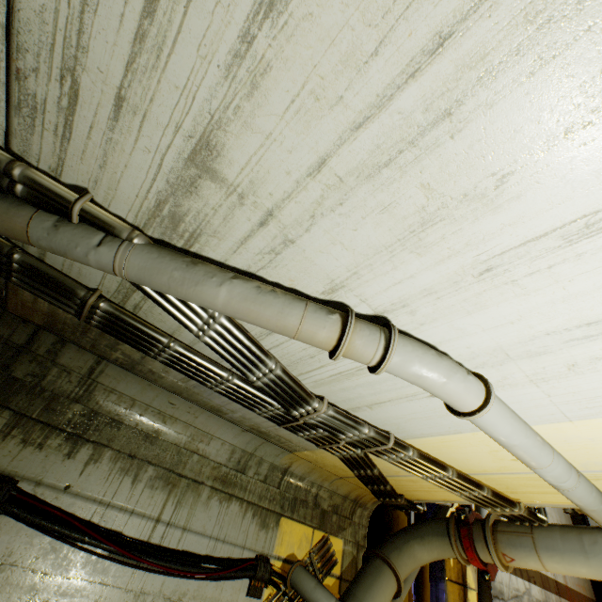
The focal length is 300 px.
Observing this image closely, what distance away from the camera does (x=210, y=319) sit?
204 centimetres

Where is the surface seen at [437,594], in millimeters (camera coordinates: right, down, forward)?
(2680, 5738, 5895)

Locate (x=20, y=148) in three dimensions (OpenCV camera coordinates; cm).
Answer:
(-141, -77, 152)

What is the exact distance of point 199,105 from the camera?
3.88 ft

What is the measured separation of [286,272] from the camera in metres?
1.74

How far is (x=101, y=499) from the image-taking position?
314cm

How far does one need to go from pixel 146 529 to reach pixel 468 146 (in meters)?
4.40

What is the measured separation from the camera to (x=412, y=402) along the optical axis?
2.53 meters

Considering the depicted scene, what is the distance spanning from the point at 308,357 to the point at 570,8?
210 centimetres

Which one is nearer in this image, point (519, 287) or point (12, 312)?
point (519, 287)

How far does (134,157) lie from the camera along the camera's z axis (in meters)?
1.41

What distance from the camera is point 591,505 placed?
8.57 ft

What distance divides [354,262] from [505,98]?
853 millimetres

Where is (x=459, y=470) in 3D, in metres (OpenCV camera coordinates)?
(1.81, 1.94, 3.44)

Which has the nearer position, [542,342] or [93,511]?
[542,342]

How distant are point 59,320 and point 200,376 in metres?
1.45

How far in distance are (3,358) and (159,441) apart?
184 centimetres

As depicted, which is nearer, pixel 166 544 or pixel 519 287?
pixel 519 287

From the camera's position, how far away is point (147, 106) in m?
1.23

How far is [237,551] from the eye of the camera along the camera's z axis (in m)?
3.77

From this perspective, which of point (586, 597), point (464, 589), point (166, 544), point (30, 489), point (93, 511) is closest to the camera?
point (30, 489)

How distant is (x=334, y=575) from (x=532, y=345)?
477 cm

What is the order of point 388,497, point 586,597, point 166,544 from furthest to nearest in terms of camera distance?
1. point 586,597
2. point 388,497
3. point 166,544
